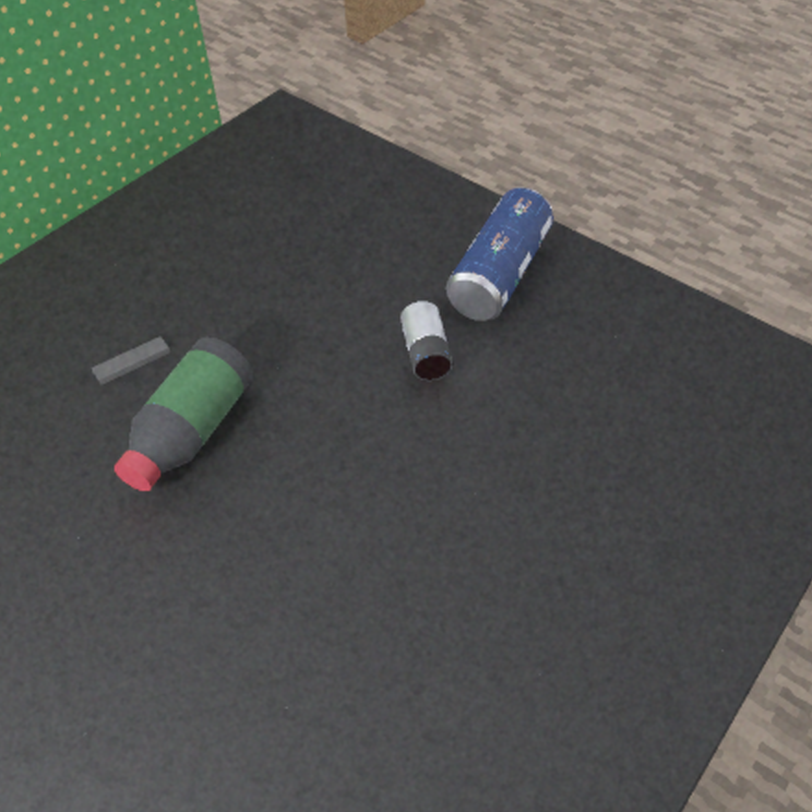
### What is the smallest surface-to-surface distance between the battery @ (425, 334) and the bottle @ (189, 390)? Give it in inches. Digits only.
5.0

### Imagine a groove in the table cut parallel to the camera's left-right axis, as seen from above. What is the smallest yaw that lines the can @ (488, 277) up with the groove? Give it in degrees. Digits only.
64

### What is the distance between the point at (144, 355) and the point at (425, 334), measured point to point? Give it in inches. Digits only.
9.3

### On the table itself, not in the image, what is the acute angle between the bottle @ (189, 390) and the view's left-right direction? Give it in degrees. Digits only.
65

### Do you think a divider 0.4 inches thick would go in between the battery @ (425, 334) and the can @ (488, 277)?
yes

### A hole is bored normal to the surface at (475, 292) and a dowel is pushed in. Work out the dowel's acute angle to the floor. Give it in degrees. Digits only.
1

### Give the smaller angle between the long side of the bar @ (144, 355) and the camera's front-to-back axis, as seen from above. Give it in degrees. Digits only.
57

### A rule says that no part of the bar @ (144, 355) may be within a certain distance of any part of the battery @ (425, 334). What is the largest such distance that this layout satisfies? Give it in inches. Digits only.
7.7

